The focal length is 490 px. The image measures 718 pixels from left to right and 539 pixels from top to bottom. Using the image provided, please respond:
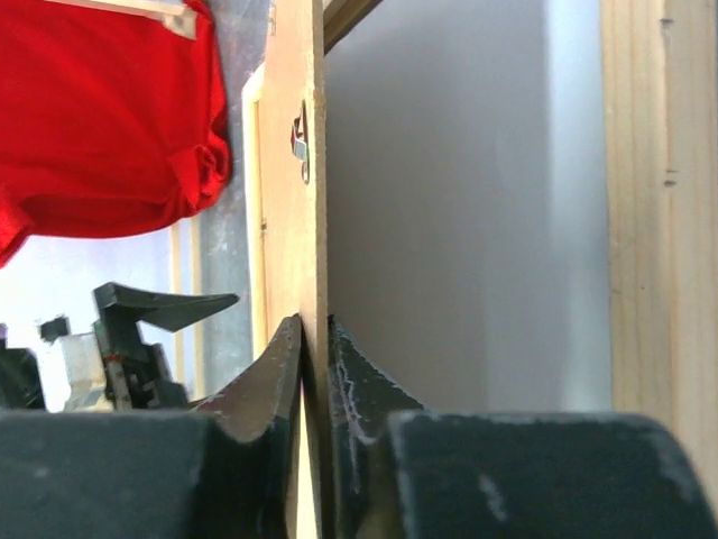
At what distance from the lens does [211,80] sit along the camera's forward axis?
57.1 cm

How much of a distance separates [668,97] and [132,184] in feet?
1.913

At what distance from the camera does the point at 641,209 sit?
12.7 centimetres

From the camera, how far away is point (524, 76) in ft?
0.552

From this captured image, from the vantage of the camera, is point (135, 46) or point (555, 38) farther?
point (135, 46)

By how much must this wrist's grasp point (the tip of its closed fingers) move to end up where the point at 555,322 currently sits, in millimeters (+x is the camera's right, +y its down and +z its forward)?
(77, 0, 13)

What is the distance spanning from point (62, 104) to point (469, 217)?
588mm

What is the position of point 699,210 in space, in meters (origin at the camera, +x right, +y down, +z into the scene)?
(0.078, -0.014, 0.118)

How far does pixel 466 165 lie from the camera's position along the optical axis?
195mm

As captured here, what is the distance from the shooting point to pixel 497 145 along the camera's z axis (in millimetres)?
180

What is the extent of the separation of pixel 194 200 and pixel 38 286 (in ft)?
1.022

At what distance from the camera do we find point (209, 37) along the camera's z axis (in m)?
0.567

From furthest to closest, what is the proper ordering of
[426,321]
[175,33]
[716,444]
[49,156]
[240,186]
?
[175,33]
[49,156]
[240,186]
[426,321]
[716,444]

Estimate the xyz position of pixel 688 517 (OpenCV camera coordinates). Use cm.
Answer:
(2.0, 1.5, 3.1)

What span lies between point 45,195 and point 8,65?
7.86 inches

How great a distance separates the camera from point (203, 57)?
1.890 ft

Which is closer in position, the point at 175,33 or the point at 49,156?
the point at 49,156

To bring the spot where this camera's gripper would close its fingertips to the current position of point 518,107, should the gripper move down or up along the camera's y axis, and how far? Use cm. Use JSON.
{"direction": "up", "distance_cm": 7.3}

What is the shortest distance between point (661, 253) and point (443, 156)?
103mm

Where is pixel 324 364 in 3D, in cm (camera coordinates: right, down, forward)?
(-0.8, 2.1, 10.7)

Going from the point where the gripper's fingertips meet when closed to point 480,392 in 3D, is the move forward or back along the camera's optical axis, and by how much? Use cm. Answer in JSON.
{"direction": "forward", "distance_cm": 4.4}

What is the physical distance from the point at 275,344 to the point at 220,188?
0.453 meters

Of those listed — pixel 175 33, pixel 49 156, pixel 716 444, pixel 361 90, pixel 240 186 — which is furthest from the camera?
pixel 175 33

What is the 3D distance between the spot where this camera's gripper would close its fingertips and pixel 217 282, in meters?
0.489

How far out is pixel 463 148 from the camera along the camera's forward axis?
196 millimetres

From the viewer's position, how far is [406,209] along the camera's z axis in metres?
0.233

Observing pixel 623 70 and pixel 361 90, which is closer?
pixel 623 70
